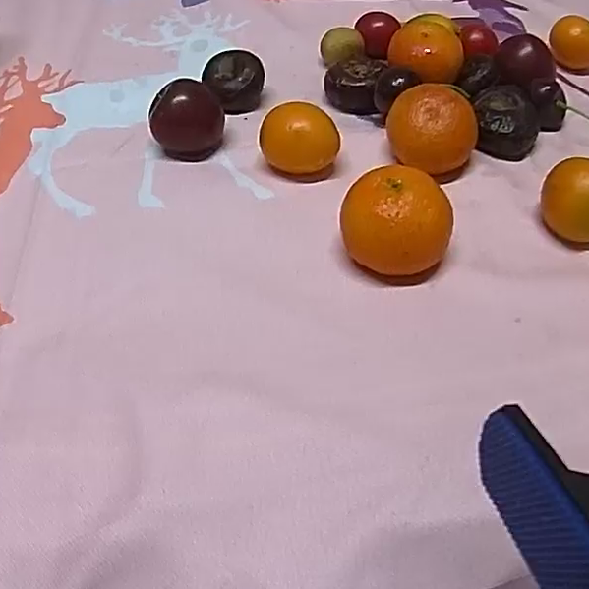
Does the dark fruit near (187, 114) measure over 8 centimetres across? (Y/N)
N
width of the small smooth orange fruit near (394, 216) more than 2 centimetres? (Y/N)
Y
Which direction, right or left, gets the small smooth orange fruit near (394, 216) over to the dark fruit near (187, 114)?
Left
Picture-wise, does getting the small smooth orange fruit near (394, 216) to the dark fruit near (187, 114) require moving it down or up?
Up
